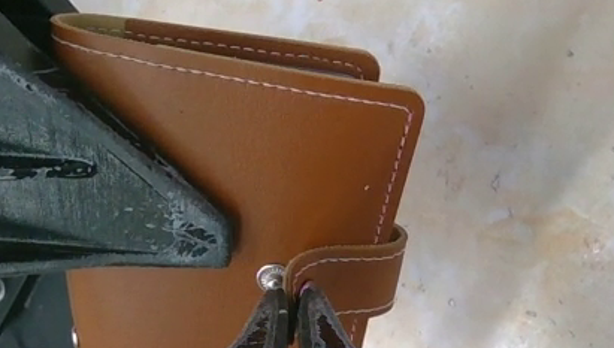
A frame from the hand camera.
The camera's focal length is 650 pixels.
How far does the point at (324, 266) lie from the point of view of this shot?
14.5 cm

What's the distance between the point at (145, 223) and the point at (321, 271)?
4.1 cm

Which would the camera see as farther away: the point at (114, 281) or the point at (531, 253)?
The point at (531, 253)

